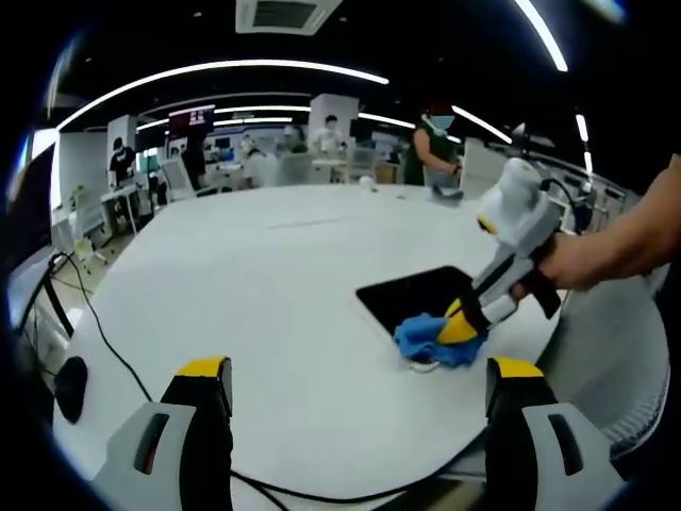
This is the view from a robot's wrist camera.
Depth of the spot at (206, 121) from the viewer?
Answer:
~190.4 centimeters
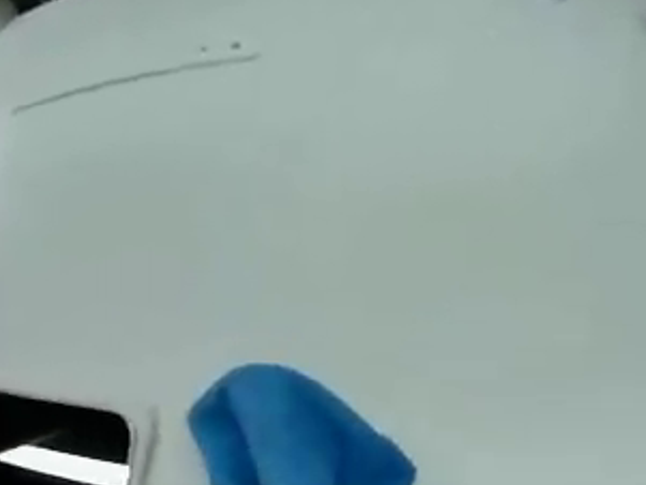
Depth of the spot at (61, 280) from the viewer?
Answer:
~23.4 centimeters
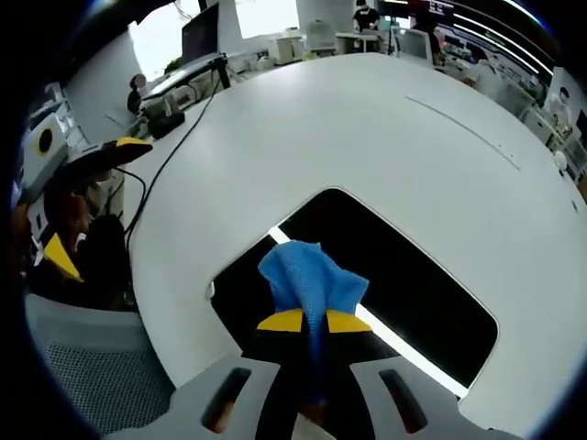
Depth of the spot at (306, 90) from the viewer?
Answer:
~34.9 centimeters
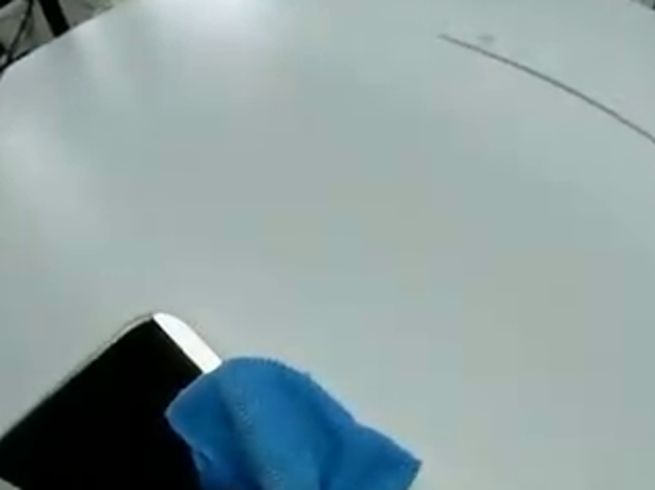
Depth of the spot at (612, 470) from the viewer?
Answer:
~12.2 centimeters
